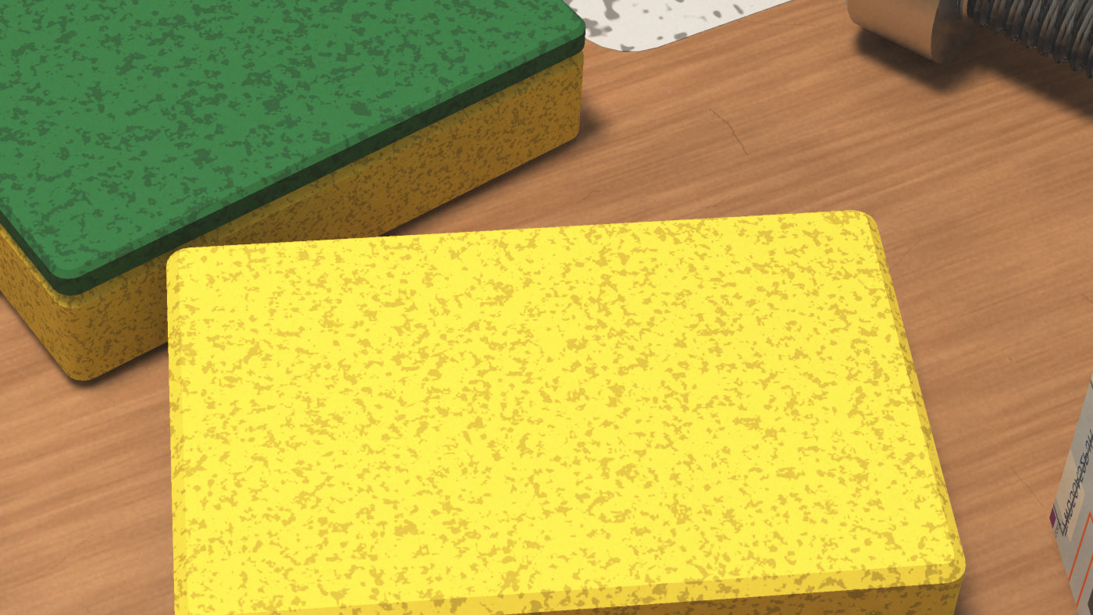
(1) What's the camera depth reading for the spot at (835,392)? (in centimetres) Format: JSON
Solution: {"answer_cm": 40.4}
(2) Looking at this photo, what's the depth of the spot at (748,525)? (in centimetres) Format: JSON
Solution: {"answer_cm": 38.7}
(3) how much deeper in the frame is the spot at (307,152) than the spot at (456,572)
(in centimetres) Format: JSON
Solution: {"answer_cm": 5.8}
